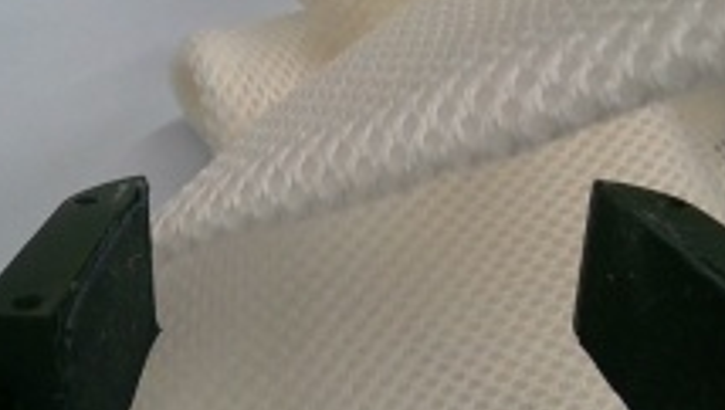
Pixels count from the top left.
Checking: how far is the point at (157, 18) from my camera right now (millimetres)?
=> 266mm.
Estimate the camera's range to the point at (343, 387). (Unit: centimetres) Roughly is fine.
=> 17cm.
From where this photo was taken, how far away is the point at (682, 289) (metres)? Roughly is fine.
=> 0.09m.
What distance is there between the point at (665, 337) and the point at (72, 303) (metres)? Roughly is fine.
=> 0.07m.
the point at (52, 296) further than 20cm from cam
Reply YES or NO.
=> NO.
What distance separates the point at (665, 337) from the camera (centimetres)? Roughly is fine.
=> 9cm.
